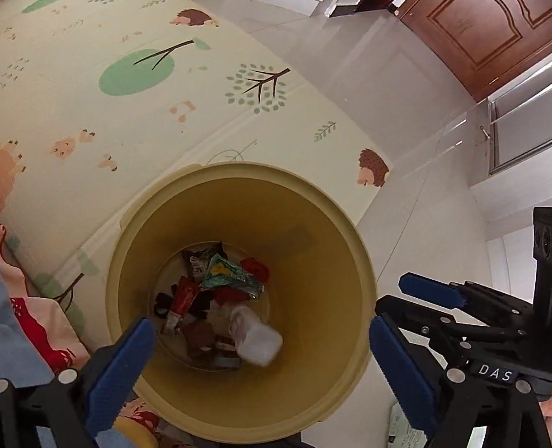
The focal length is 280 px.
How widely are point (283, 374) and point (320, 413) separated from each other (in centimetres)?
12.4

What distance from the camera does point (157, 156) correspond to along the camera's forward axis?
0.532 m

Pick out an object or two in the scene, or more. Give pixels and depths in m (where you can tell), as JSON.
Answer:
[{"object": "yellow trash bin", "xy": [319, 237], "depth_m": 0.356}, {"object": "printed paper", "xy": [400, 445], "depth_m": 0.502}, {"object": "cream play mat", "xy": [79, 90], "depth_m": 0.498}, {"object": "brown wooden door", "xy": [504, 25]}]

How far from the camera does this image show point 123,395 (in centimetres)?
7.1

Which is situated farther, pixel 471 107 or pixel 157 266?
pixel 471 107

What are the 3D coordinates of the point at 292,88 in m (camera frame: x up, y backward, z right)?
(0.401, -0.751, 0.052)

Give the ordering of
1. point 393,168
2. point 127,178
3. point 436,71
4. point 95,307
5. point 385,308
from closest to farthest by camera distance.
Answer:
point 385,308 → point 95,307 → point 127,178 → point 393,168 → point 436,71

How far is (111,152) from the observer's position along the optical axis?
493mm

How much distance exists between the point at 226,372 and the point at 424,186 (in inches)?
34.04

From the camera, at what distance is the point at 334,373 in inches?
11.12

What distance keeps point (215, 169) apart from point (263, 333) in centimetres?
28.0

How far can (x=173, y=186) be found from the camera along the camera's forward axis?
255 millimetres

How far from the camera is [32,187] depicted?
401 mm

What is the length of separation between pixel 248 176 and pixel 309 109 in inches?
21.41

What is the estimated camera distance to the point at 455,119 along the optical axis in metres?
1.240

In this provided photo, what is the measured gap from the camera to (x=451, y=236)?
88.2 centimetres

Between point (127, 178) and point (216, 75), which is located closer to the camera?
point (127, 178)

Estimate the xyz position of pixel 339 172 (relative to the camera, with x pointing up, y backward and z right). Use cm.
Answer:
(13.6, -71.1, 16.6)
